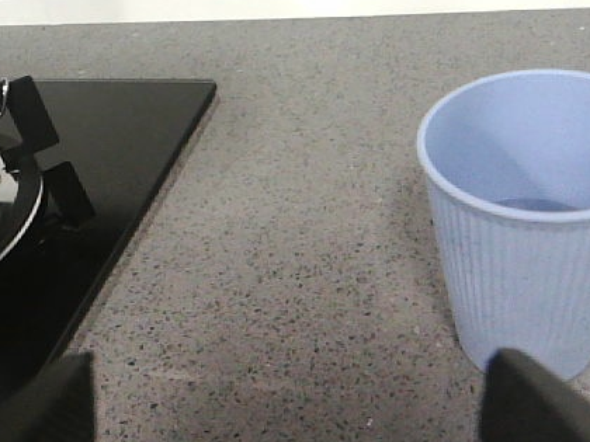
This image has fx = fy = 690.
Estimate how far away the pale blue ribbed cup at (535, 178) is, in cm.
27.0
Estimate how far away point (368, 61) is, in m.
0.494
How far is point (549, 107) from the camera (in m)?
0.263
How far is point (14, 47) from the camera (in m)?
0.602
